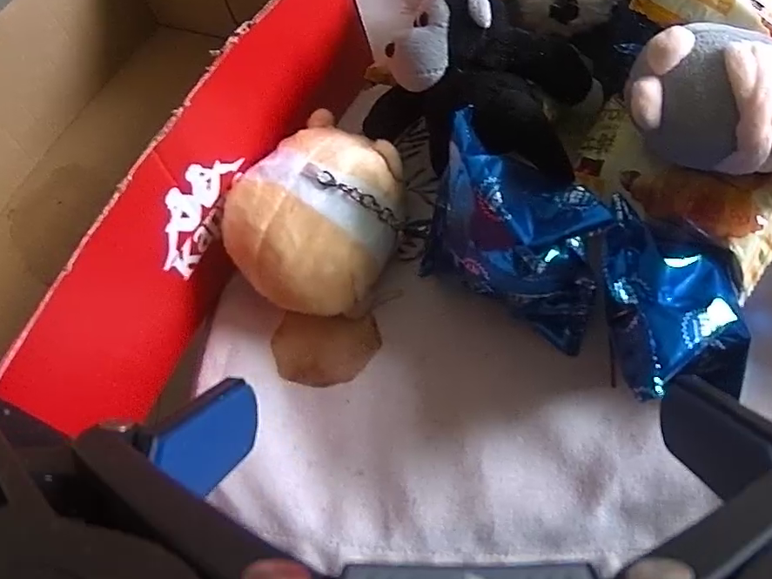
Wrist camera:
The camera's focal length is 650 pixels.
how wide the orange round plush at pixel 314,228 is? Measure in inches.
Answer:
roughly 3.3in
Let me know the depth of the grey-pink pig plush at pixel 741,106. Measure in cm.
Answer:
roughly 22.4cm
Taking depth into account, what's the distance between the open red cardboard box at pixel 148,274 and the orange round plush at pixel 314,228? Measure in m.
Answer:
roughly 0.083m
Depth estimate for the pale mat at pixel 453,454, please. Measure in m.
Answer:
roughly 0.281m
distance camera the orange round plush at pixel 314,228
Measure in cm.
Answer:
roughly 28.9cm
